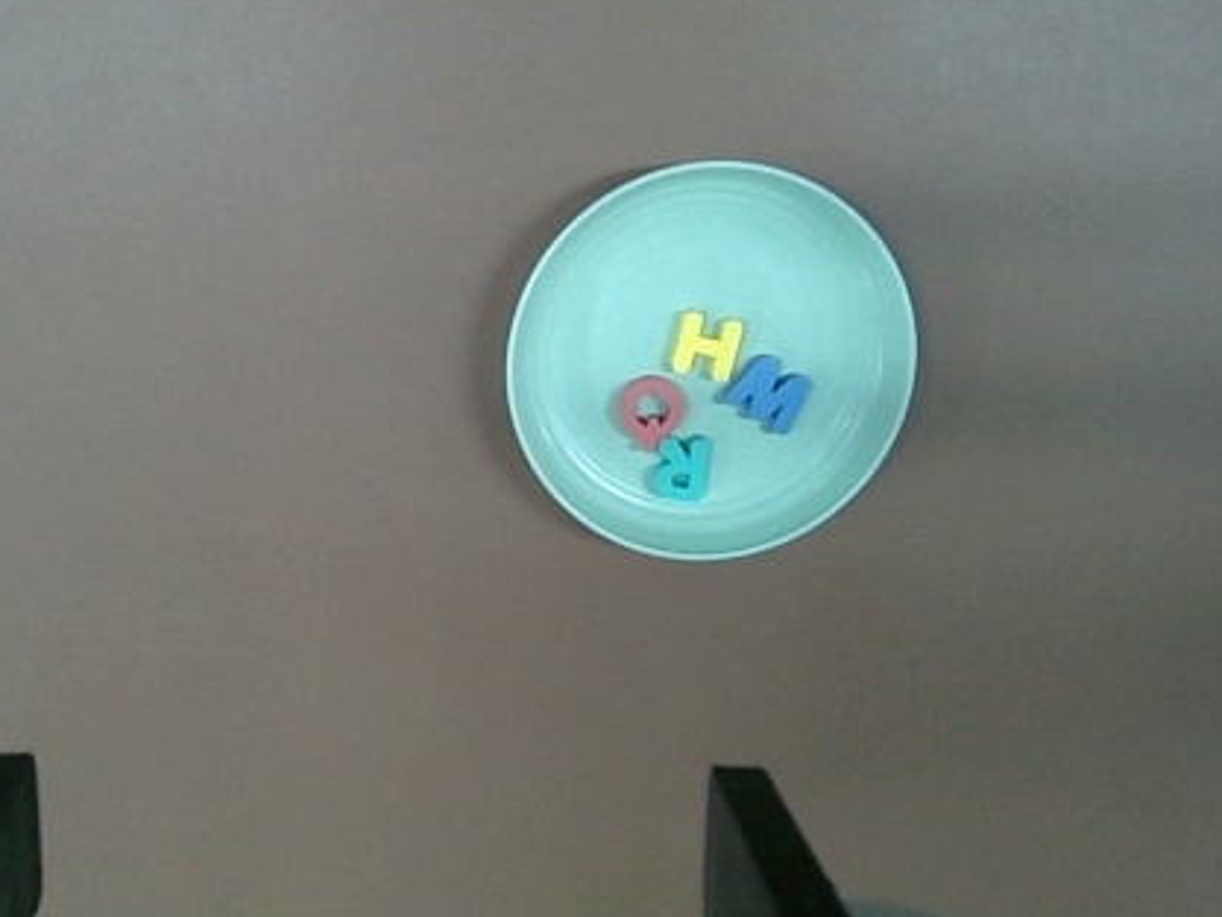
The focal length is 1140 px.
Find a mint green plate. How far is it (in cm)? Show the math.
Position in the image: (745, 241)
Opposite edges: (508, 360), (915, 360)
Size in pixels = 915 − 508 = 407 px
Actual size ≈ 19.8 cm
Distance = focal length × actual size ÷ size in pixels = 1140 × 19.8 ÷ 407 = 55.5 cm
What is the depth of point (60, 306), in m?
0.57
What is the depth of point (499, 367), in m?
0.58
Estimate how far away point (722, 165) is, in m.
0.53
